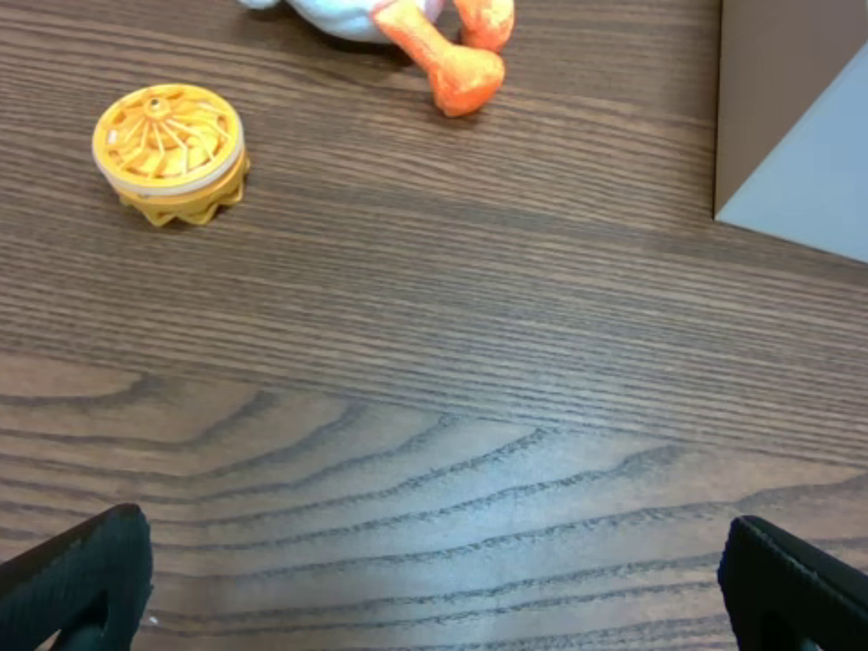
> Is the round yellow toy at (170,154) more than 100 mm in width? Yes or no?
No
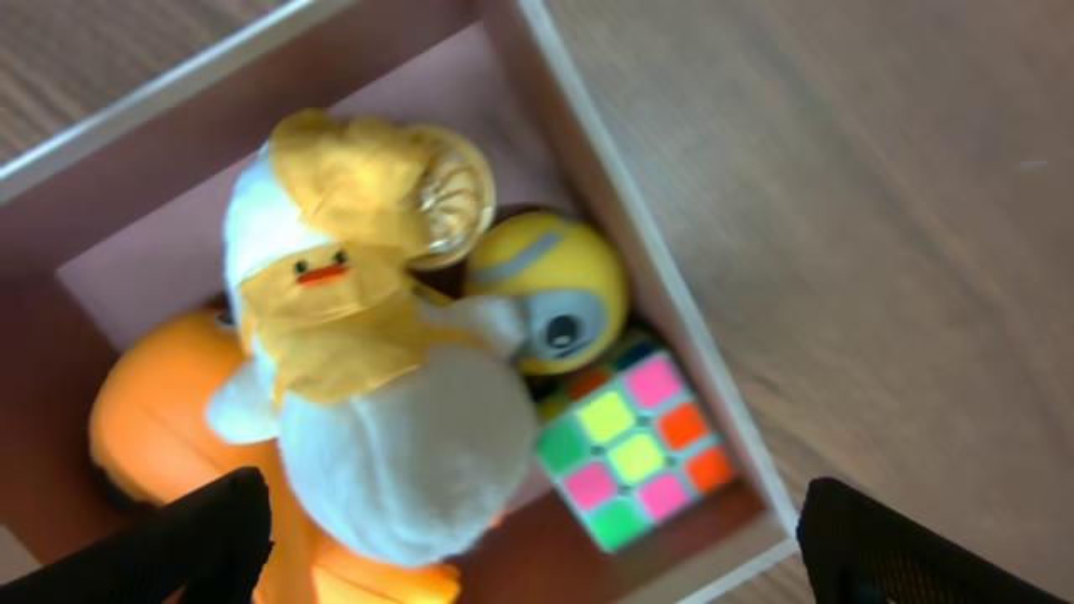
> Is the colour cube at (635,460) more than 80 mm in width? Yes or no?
No
